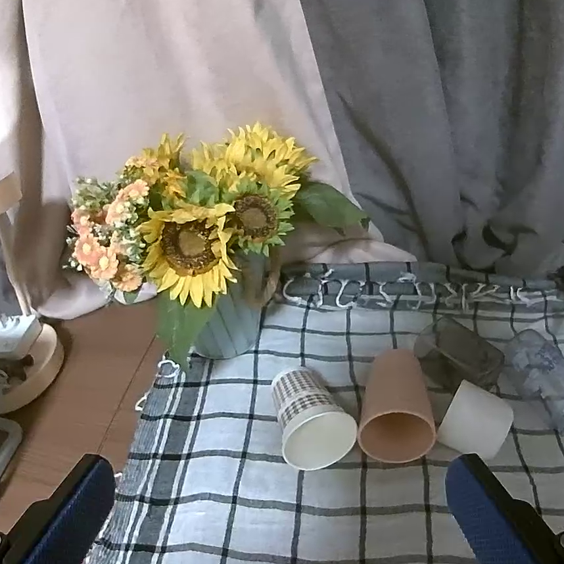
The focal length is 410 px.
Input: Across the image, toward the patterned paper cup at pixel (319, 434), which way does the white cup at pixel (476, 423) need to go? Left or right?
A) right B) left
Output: B
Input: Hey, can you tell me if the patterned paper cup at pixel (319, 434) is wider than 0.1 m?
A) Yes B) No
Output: B
